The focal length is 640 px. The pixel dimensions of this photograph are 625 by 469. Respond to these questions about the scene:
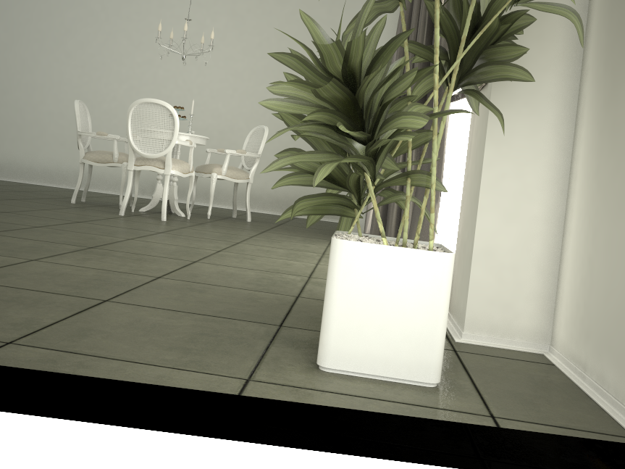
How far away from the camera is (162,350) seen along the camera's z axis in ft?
5.73

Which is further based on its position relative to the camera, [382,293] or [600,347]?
[600,347]

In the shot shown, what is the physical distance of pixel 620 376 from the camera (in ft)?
5.62

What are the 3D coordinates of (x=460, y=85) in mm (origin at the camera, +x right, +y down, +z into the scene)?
(465, -466, 1973)

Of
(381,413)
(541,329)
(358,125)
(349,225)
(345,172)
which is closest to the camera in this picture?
(358,125)

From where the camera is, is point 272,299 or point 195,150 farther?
point 195,150

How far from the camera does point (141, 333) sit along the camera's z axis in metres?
1.88

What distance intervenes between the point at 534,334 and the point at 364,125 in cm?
113

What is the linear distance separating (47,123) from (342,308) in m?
8.40

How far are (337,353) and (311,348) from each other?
0.80 feet

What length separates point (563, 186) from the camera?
227cm

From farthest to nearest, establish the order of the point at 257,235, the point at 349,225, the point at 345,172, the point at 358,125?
the point at 257,235, the point at 349,225, the point at 345,172, the point at 358,125

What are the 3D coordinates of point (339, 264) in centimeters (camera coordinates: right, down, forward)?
(7, 8, 171)

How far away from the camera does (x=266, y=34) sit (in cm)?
863

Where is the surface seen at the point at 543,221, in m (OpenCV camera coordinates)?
(0.81, -0.05, 2.28)

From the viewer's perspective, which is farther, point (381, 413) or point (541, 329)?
point (541, 329)

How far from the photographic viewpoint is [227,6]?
8650mm

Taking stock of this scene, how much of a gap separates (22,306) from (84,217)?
10.5ft

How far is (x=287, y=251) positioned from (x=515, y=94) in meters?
2.49

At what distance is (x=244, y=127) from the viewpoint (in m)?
8.75

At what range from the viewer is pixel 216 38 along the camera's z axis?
8.69 m

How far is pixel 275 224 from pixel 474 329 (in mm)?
4746

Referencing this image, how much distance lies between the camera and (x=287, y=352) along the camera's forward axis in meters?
1.88
